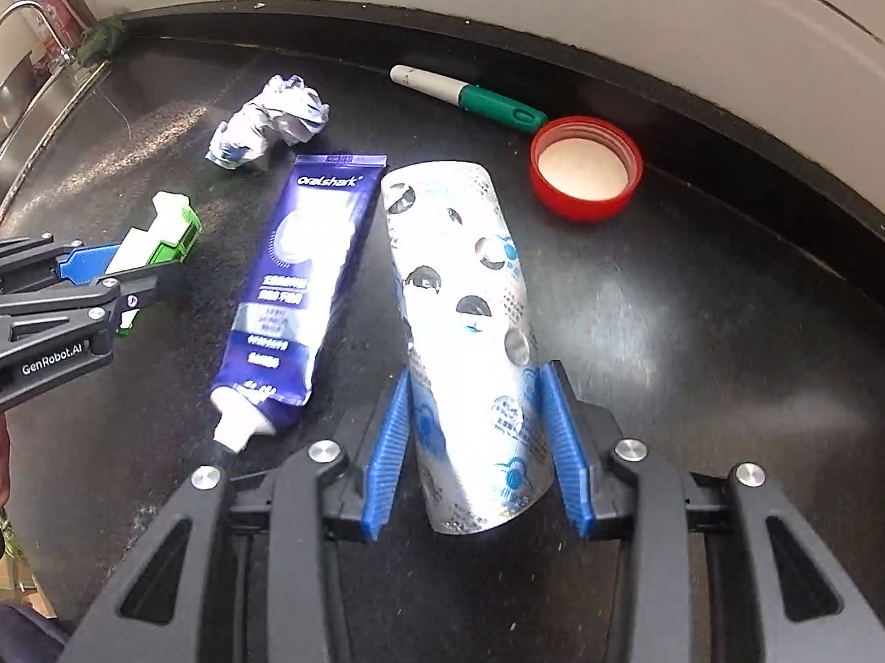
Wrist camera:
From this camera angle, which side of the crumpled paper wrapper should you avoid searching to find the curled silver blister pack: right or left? Left.
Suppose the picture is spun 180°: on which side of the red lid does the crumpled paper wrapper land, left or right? Right.
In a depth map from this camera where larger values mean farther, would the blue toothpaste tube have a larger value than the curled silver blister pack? Yes.
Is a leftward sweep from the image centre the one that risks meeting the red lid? No.
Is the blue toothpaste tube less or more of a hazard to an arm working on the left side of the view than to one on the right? More.
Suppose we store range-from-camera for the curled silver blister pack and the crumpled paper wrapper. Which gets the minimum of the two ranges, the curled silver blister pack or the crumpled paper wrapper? The curled silver blister pack.
